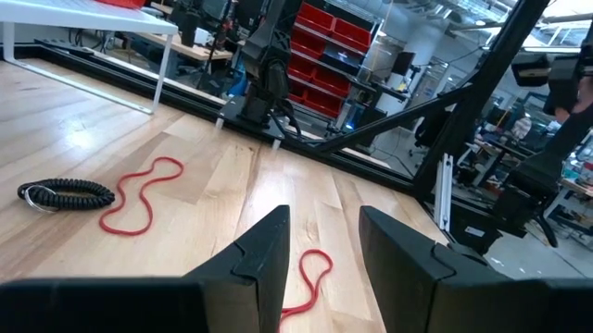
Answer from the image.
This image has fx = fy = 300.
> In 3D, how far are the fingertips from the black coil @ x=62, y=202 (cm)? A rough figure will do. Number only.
22
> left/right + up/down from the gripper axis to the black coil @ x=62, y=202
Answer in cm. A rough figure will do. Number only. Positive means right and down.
(-19, 5)
